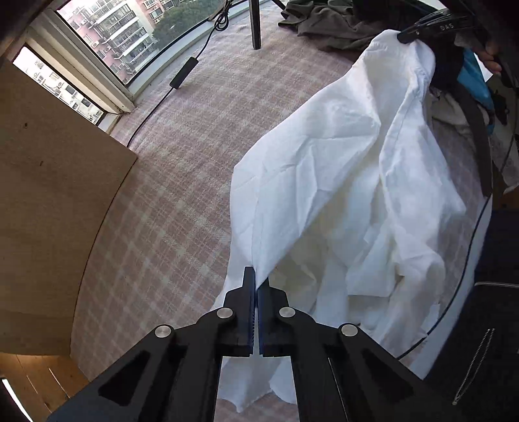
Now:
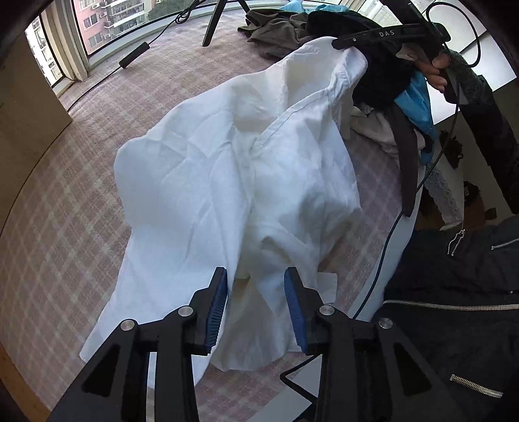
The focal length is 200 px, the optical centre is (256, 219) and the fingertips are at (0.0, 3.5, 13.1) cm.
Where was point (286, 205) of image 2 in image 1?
[429, 228]
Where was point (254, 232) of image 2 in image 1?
[416, 262]
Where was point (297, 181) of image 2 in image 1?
[433, 202]
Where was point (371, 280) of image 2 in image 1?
[464, 265]
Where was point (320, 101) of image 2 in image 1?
[415, 103]
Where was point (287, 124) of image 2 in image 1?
[405, 132]
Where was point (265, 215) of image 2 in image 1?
[418, 243]
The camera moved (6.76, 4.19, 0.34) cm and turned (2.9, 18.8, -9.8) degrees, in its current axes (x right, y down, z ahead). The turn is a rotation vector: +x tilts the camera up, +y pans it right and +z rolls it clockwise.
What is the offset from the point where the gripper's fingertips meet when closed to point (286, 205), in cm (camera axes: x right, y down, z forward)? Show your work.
Same point in image 1: (429, 228)
Lens distortion: too large to triangulate
Depth by eye ≈ 14.6 cm
Right of the camera = (x - centre x) × depth / focal length = (286 - 256) × 14.6 / 200 = 2.2 cm
Down from the camera = (y - centre y) × depth / focal length = (205 - 219) × 14.6 / 200 = -1.0 cm
Offset = (right, down, depth) - fingertips = (2.2, -1.0, 14.6) - (0.0, 3.5, 13.1) = (2.2, -4.5, 1.5) cm
Is that point where the fingertips would close? no
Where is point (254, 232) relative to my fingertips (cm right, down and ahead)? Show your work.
Same point in image 1: (416, 262)
Lens distortion: too large to triangulate
Depth by eye ≈ 14.0 cm
Right of the camera = (x - centre x) × depth / focal length = (254 - 256) × 14.0 / 200 = -0.1 cm
Down from the camera = (y - centre y) × depth / focal length = (232 - 219) × 14.0 / 200 = 0.9 cm
Offset = (right, down, depth) - fingertips = (-0.1, 0.9, 14.0) - (0.0, 3.5, 13.1) = (-0.1, -2.6, 0.9) cm
Is that point where the fingertips would close? no
